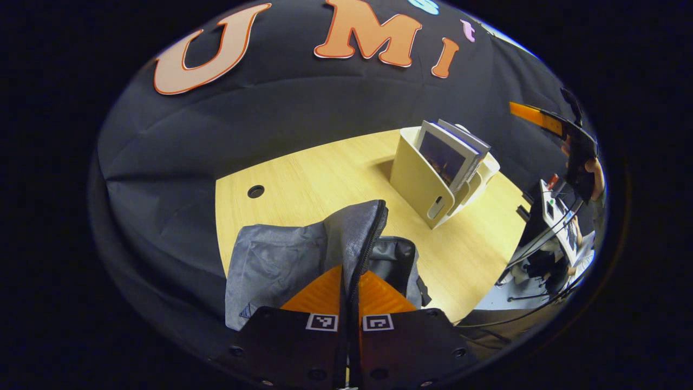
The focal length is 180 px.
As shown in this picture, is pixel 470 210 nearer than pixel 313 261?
No

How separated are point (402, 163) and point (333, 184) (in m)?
0.208

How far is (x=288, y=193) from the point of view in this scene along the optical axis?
47.5cm

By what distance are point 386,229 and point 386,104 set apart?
0.537m

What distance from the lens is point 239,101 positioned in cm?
34.0

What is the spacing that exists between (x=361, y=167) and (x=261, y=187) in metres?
0.333

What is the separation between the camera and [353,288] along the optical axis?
0.099 m

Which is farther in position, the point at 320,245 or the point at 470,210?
the point at 470,210

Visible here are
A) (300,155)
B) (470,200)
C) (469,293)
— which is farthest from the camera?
(300,155)

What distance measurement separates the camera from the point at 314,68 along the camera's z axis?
0.350m

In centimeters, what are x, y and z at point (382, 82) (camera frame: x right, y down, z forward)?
(13.3, -46.7, 47.2)

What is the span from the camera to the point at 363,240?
0.434 feet

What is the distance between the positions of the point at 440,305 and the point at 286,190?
20.95 inches

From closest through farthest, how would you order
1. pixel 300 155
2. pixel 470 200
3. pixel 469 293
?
pixel 469 293 → pixel 470 200 → pixel 300 155

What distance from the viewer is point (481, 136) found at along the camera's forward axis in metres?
0.935

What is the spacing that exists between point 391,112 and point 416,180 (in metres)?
0.416

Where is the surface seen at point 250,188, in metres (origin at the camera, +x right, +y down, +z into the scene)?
(-0.292, -0.034, 0.482)

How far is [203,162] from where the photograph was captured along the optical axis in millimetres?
427

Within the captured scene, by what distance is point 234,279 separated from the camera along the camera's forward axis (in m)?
0.266

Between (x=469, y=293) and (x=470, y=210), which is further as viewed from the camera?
(x=470, y=210)

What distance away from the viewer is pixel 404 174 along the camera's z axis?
451mm

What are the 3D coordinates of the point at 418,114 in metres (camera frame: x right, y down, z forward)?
(0.359, -0.466, 0.701)

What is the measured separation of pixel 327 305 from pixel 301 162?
554 millimetres
